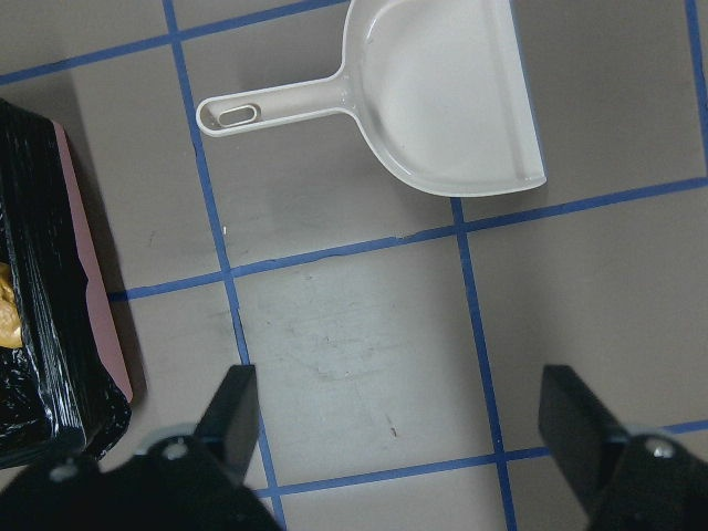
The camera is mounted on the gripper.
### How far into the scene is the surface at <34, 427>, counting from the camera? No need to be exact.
Looking through the camera, the surface at <34, 427> is about 18 inches away.

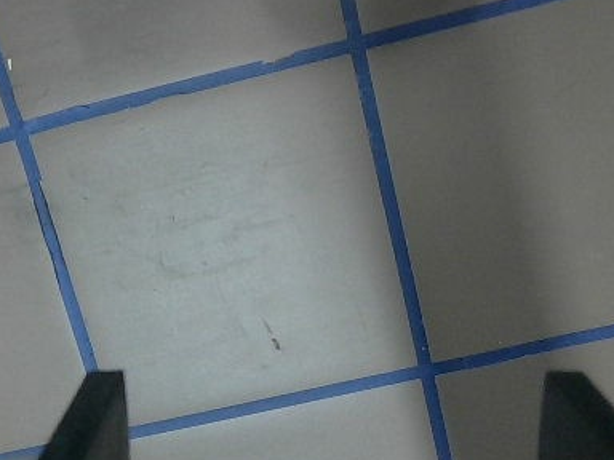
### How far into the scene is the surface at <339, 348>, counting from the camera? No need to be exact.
Looking through the camera, the surface at <339, 348> is about 21 inches away.

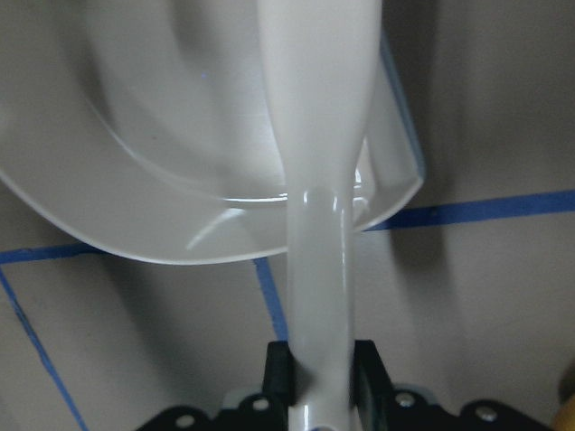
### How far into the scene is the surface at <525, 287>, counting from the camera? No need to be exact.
Looking through the camera, the surface at <525, 287> is about 8 inches away.

